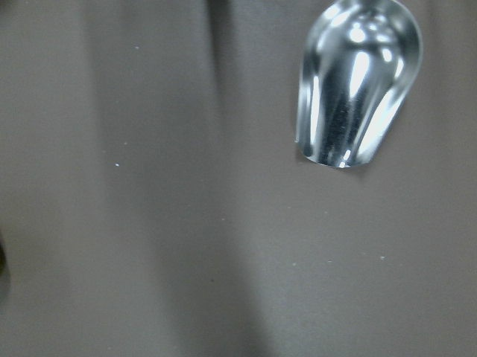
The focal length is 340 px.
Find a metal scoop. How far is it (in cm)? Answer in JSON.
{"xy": [363, 51], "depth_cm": 29.9}
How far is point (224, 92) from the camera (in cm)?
33.7
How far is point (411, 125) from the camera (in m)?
0.326
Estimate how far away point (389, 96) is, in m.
0.304
